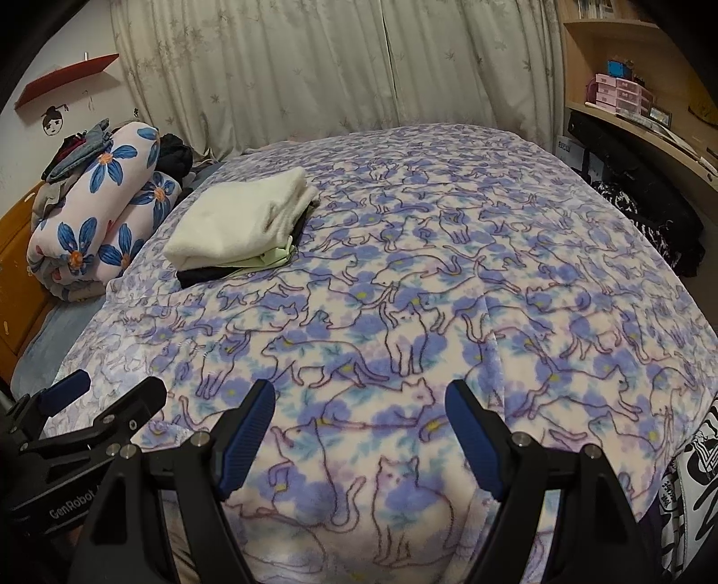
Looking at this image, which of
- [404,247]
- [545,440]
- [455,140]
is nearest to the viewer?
[545,440]

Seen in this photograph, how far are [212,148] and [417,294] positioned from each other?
59.46 inches

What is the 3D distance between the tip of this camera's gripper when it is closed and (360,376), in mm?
170

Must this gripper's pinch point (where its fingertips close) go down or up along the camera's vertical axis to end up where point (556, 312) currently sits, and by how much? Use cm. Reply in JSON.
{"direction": "up", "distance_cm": 3.3}

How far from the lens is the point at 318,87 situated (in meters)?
1.05

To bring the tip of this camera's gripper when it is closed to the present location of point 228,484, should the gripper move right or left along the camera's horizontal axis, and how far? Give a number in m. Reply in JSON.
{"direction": "left", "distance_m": 0.042}

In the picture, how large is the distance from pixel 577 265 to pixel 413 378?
35.4cm

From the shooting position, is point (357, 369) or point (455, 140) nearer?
point (357, 369)

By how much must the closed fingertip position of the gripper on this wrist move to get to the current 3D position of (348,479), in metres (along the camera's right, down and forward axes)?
(-0.011, 0.112, 0.078)

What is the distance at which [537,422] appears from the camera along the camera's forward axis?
0.21 metres

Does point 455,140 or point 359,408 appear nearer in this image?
point 359,408

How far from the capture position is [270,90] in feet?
3.43

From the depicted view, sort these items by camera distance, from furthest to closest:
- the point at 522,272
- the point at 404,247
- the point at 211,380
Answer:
the point at 404,247 > the point at 522,272 > the point at 211,380

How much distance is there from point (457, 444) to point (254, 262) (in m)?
0.43

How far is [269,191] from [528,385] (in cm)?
56.2

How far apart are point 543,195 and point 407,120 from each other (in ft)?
3.11

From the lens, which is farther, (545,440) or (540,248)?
(540,248)

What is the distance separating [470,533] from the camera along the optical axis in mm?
149

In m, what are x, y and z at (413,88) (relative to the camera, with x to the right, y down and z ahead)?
(0.264, -1.093, 1.017)

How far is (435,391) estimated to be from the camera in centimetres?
26.5

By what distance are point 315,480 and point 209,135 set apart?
1.64m

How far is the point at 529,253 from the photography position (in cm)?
40.2

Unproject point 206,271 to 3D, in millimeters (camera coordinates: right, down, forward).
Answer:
(-307, -76, 484)

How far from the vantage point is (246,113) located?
3.681 feet

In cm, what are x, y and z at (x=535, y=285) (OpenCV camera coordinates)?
(26.3, -3.5, 35.1)

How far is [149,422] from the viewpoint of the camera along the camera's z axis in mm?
249

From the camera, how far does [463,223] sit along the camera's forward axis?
1.591ft
